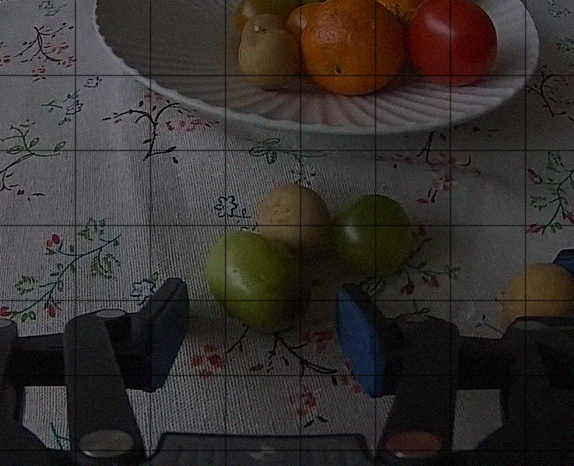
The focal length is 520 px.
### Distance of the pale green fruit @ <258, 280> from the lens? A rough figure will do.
I'd say 6 inches.

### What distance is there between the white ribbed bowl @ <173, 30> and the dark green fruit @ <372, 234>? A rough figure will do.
~5 inches

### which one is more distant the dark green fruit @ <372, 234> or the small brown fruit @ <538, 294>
The dark green fruit is further.

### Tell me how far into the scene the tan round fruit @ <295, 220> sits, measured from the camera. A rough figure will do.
It's roughly 6 inches from the lens.

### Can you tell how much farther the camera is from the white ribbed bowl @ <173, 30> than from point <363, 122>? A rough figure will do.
Roughly 2 inches.

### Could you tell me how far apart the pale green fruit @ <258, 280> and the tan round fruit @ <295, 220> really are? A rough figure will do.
I'd say 1 inch.

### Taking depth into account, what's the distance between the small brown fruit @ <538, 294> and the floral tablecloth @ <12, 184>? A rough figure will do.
Best guess: 8 inches.

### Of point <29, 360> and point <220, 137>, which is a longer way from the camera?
point <220, 137>

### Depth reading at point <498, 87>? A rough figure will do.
Maybe 7 inches.

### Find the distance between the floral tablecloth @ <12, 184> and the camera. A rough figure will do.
The depth is 7 inches.

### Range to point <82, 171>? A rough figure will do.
Roughly 8 inches.

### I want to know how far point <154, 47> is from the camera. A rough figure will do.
8 inches or so.

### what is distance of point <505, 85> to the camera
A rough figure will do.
I'd say 7 inches.

